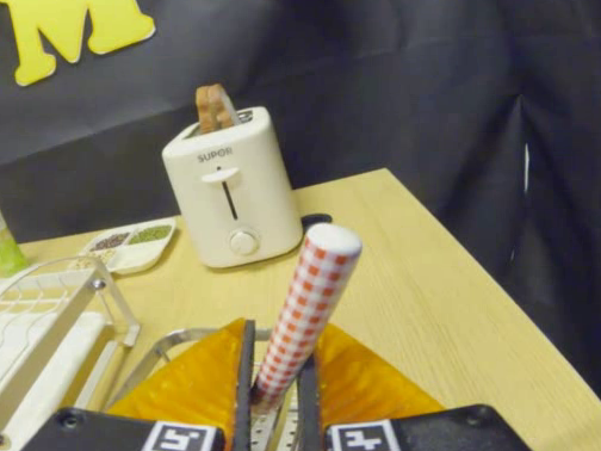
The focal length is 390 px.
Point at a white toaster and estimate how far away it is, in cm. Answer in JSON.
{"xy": [227, 174], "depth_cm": 37.2}
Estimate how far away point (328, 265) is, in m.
0.078
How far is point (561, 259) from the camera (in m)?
0.624
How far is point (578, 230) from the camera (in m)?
0.558
